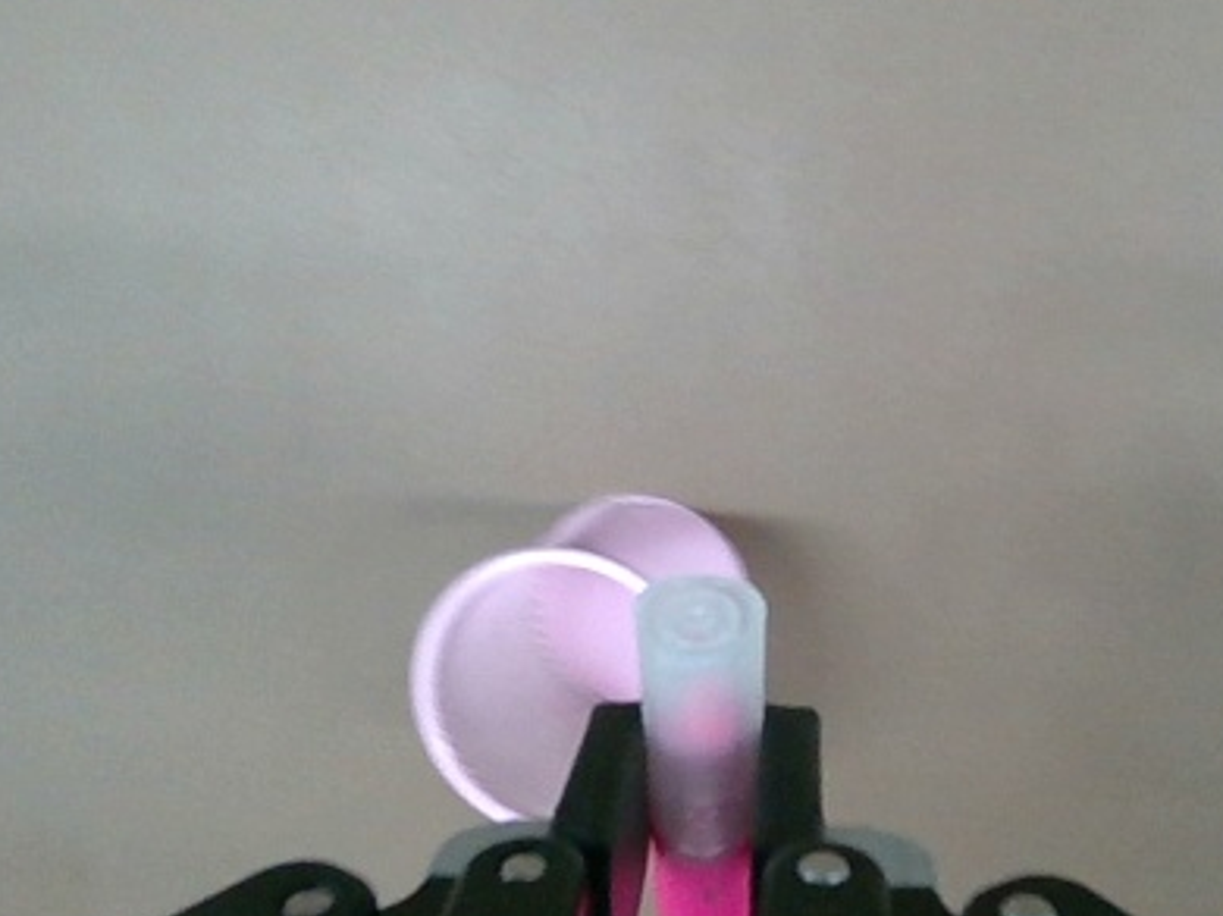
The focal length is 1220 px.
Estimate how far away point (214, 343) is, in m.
0.466
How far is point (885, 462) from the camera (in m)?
0.433
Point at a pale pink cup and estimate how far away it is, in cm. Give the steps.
Position in the image: (525, 672)
Edge pixels: (440, 771), (662, 499)
Apparent size = √((662 − 440)² + (771 − 499)²) = 351 px
Physical size ≈ 12.1 cm
Depth = focal length × physical size ÷ apparent size = 1220 × 12.1 ÷ 351 = 42.1 cm
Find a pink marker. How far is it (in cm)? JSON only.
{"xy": [707, 685], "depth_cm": 14.1}
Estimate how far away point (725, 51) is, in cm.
42.7
